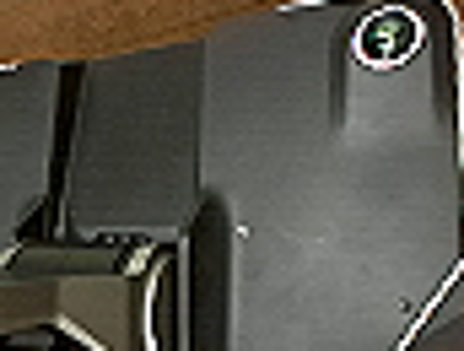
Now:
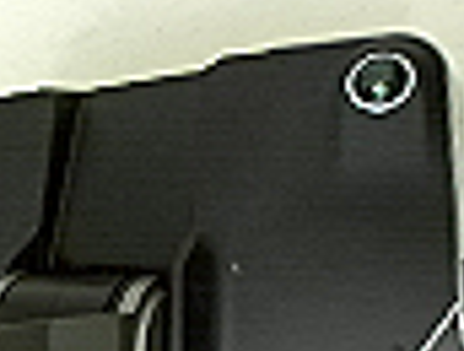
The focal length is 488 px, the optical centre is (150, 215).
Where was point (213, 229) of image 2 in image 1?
[218, 193]
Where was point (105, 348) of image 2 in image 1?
[113, 307]
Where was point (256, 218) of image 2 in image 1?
[262, 181]
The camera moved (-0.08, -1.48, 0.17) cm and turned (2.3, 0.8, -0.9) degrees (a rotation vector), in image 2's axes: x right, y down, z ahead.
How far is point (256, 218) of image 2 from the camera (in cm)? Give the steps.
In image 1: (262, 181)
Lens distortion: small
Without the rotation = (262, 181) rotated by (-2.3, -0.8, 0.9) degrees = (255, 202)
Shift in y = 202 - 218 = -16 px
Pixels from centre = 202 - 215 = -13 px
Depth = (focal length · move down - pixels from centre · move ahead) / shift = (488 · (-1.48) - (-13) · 0.17) / (-16) = (-722.24 - (-2.21)) / (-16) = -720.03 / (-16) = 45.0 cm
